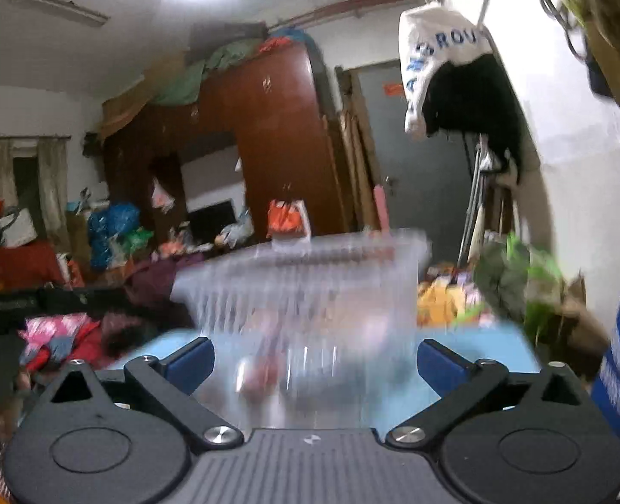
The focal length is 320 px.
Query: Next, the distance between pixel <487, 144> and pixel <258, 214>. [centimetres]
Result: 202.7 cm
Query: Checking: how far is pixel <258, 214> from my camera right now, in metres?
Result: 2.756 m
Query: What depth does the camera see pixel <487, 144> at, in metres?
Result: 1.104 m
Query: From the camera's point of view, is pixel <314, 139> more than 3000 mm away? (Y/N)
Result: N
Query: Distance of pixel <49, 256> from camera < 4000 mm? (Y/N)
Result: Y
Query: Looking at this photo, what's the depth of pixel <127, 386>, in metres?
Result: 0.076 m
